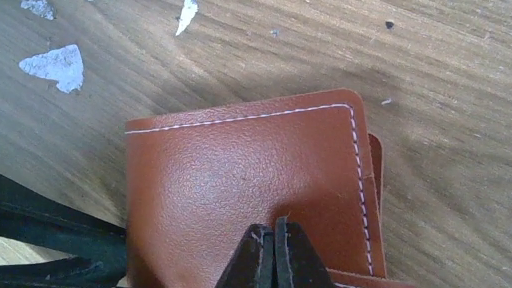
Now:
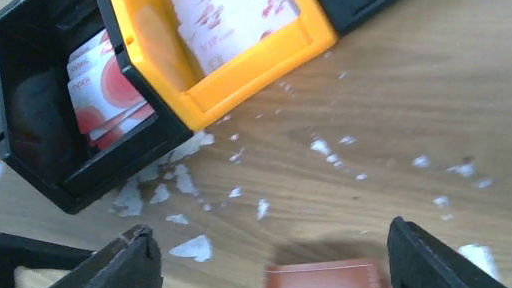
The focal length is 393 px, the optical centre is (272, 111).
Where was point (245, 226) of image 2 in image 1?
[149, 41]
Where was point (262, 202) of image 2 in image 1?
[190, 1]
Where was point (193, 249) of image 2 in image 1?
[57, 68]
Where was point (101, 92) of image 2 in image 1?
out of view
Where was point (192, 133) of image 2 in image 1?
out of view
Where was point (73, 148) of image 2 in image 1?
out of view
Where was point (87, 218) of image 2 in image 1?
out of view
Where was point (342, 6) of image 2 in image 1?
out of view
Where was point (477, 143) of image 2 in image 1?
out of view
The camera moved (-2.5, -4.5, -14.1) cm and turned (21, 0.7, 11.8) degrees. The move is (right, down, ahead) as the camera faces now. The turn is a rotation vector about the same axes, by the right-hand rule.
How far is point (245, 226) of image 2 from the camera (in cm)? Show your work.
In image 1: (149, 41)
Lens distortion: small
With the camera's turn undone = (149, 41) rotated by (-21, -0.7, -11.8) degrees = (145, 214)
Disparity in x = 145 - 245 = -100 px
Pixels from centre = 145 - 272 = -127 px
Depth = (focal length * move right - pixels from centre * move ahead) / disparity = (393 * (-2.5) - (-127) * (-14.1)) / (-100) = (-982.5 - 1790.7) / (-100) = -2773.2 / (-100) = 27.7 cm
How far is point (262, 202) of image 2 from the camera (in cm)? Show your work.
In image 1: (190, 1)
Lens distortion: small
With the camera's turn undone = (190, 1) rotated by (-21, -0.7, -11.8) degrees = (181, 166)
Disparity in x = 181 - 262 = -81 px
Pixels from centre = 181 - 272 = -91 px
Depth = (focal length * move right - pixels from centre * move ahead) / disparity = (393 * (-2.5) - (-91) * (-14.1)) / (-81) = (-982.5 - 1283.1) / (-81) = -2265.6 / (-81) = 28.0 cm
